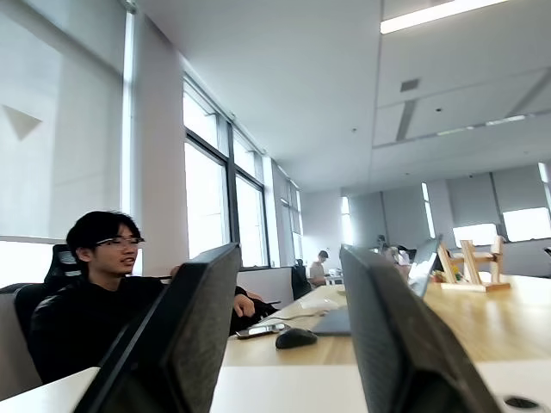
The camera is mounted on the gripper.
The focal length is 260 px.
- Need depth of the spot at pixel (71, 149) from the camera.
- 1.37 meters
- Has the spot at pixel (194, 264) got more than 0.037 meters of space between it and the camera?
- yes
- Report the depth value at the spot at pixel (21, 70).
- 1.20 meters
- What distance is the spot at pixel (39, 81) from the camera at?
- 1.27 meters
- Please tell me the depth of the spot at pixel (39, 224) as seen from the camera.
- 1.21 meters
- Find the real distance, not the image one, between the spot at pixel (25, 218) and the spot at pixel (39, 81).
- 0.69 meters
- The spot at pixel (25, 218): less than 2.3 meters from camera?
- yes
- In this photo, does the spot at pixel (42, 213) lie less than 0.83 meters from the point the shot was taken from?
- no
